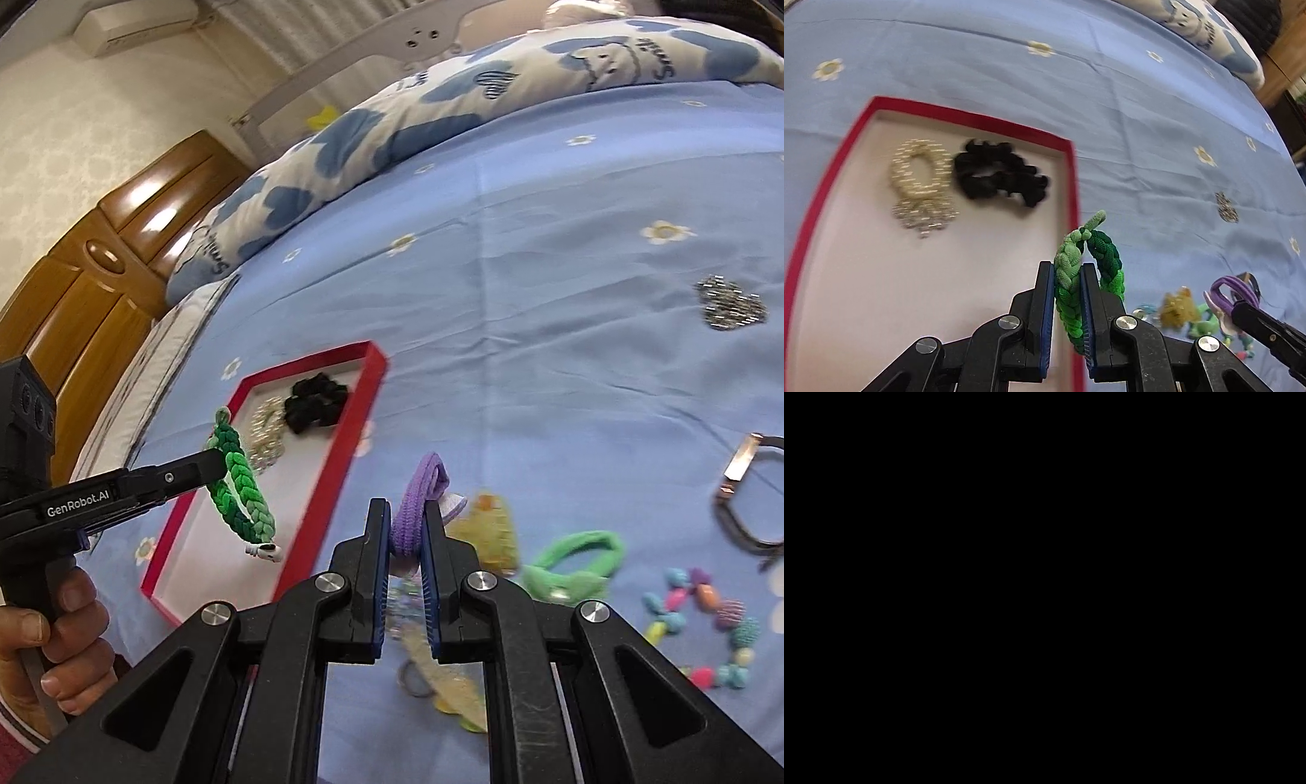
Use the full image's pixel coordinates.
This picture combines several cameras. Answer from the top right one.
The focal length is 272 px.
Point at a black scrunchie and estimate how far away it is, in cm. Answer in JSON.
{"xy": [1001, 178], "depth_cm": 22.3}
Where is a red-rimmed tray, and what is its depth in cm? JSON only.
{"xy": [1068, 158], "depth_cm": 27.0}
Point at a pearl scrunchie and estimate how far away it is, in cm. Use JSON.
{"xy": [920, 171], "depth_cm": 21.2}
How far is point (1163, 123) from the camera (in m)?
0.419
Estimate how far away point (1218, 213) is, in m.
0.371
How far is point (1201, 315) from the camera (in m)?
0.248
